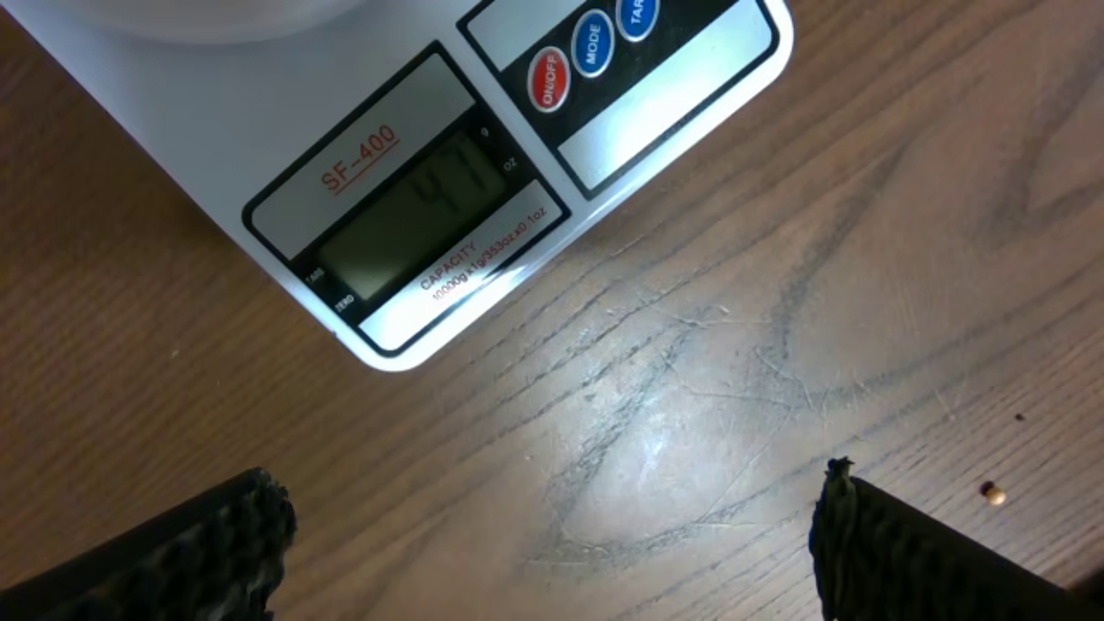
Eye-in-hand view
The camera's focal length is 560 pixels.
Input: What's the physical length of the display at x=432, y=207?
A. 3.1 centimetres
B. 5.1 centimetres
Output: B
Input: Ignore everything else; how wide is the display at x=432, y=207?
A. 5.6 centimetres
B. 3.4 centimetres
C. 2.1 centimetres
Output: C
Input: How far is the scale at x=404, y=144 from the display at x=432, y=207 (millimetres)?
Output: 17 millimetres
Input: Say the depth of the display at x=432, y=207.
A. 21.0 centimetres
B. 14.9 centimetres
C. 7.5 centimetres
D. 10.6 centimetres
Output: B
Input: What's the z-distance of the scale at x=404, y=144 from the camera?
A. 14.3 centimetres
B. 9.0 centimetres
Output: A
